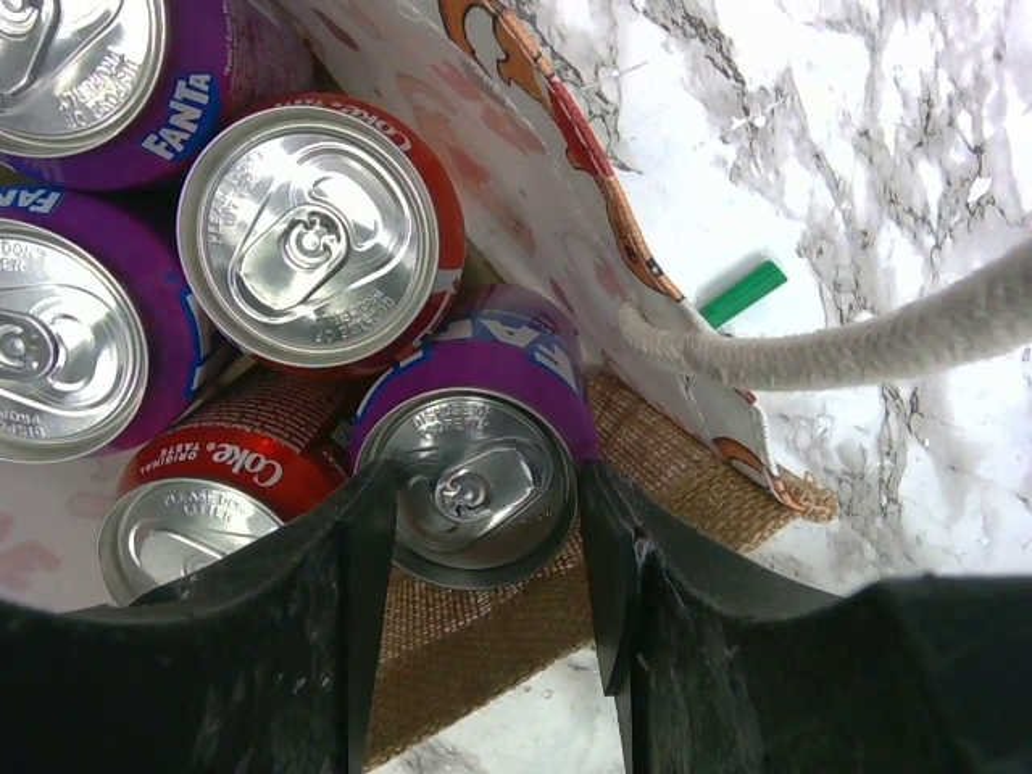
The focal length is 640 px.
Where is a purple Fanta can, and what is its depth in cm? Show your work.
Pixel: (108, 347)
Endpoints: (114, 205), (114, 450)
Apparent size = 450 − 205 = 245 px
Actual size ≈ 5.6 cm
Depth = focal length × actual size / apparent size = 640 × 5.6 / 245 = 14.6 cm
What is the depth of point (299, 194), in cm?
13.1
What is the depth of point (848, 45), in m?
0.25
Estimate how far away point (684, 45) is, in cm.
24.0
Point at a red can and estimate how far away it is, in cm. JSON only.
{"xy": [263, 442], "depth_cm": 15.4}
